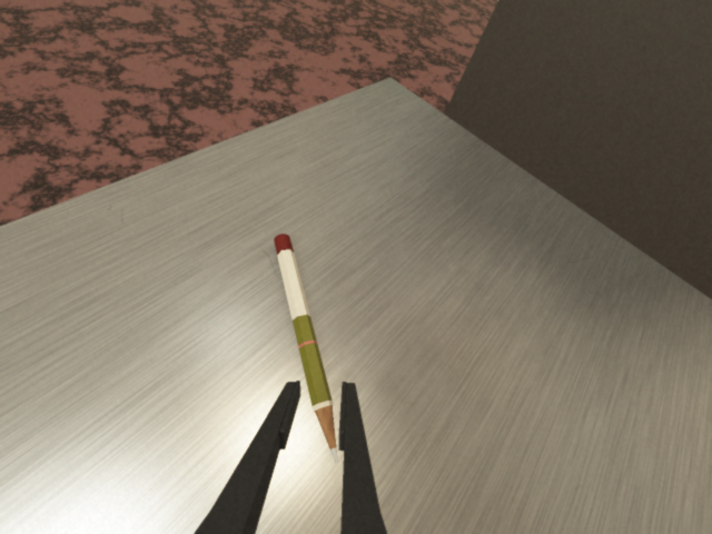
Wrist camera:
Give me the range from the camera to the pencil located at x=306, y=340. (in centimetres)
roughly 16.1 centimetres
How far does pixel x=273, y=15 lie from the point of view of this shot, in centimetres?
roughly 218.6 centimetres
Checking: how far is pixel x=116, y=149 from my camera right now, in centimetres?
roughly 126.8 centimetres
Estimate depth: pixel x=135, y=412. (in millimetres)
roughly 138 millimetres
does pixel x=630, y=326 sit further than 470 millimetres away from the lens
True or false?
false
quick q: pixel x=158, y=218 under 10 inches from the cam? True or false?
true
